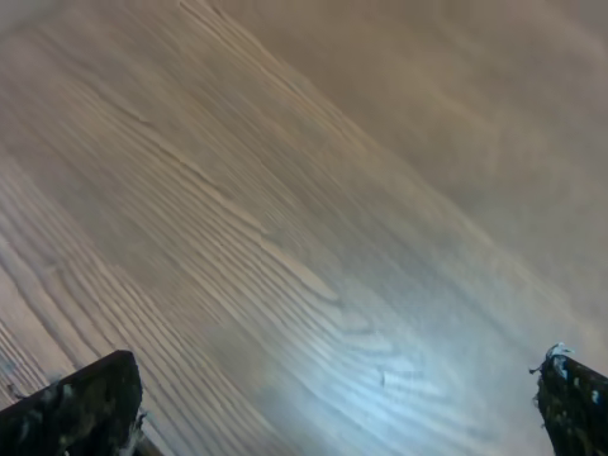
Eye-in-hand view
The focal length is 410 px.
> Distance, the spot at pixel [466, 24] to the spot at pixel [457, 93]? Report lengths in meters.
Just about 0.120 meters.
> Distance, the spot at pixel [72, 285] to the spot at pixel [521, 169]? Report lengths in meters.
Just about 0.479 meters.
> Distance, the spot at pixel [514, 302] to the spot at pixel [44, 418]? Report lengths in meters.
Just about 0.421 meters.
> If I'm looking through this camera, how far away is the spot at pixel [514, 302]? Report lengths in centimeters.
Maybe 40.0 centimeters.
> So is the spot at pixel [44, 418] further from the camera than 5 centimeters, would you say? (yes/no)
Yes
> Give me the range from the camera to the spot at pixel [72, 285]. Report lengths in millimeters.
385 millimeters.
